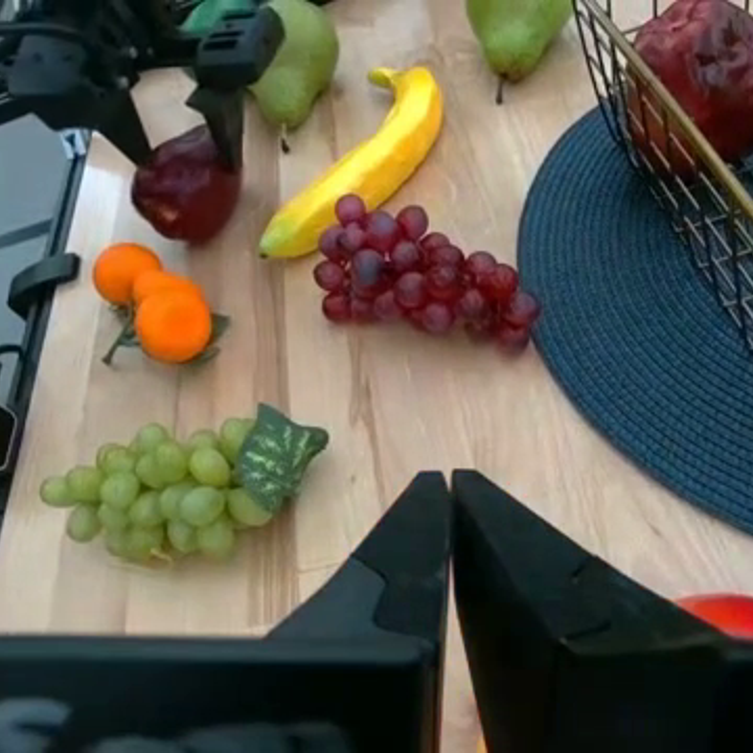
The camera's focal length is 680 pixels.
Hey, how wide's the apple at pixel (187, 185)? Answer in a sentence.
=> I'd estimate 6.7cm.
Between the apple at pixel (187, 185) and the mat at pixel (714, 333), what's closest to the camera? Answer in a sentence.
=> The mat is nearer.
